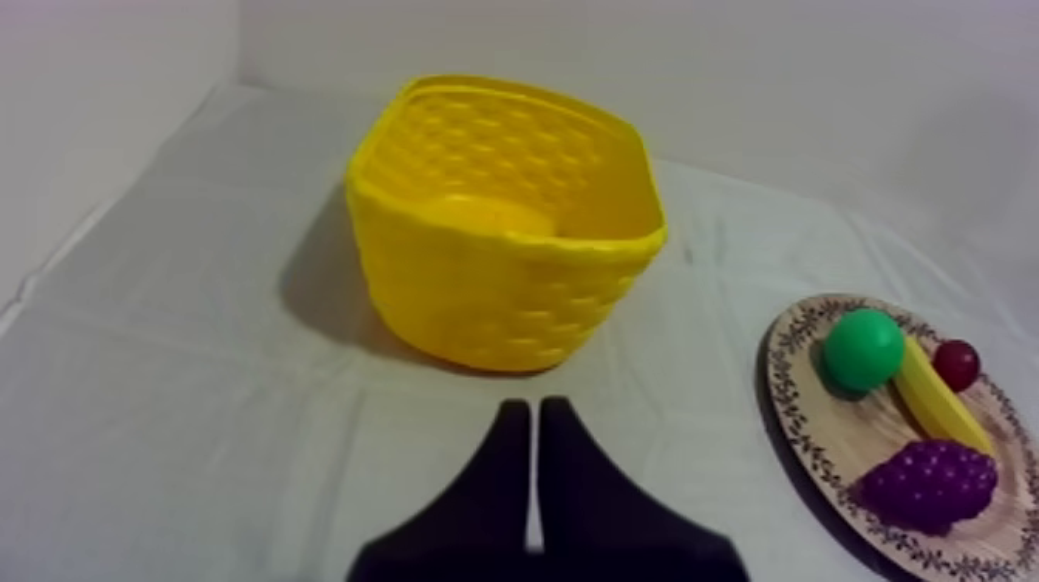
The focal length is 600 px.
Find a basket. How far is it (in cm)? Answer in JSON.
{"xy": [493, 294], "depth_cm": 32.8}
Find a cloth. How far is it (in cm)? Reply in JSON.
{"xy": [186, 387], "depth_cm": 32.1}
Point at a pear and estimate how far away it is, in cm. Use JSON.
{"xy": [861, 349], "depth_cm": 40.7}
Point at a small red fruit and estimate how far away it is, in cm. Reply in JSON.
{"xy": [957, 364], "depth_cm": 43.6}
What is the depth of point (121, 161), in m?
0.455
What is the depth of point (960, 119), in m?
0.631
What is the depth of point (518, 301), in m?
0.332
